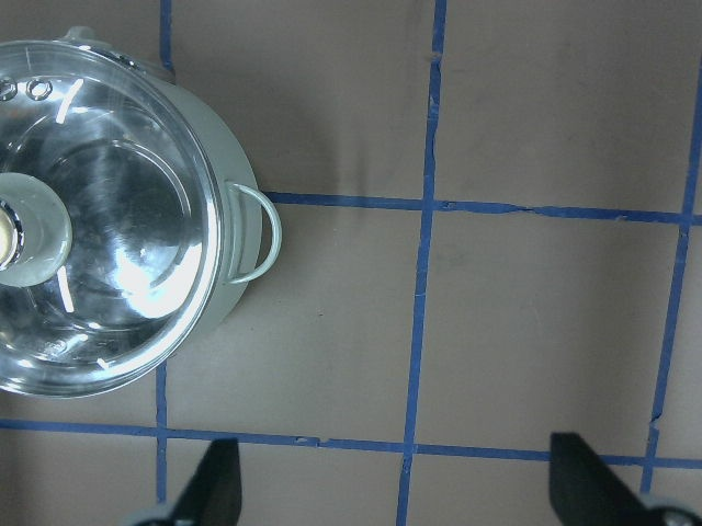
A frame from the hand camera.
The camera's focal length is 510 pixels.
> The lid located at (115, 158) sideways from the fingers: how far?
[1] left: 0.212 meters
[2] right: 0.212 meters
1
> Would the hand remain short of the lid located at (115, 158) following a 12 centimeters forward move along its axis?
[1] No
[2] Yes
2
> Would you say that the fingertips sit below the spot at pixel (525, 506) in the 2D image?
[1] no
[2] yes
1
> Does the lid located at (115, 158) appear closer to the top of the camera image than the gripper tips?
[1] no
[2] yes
2
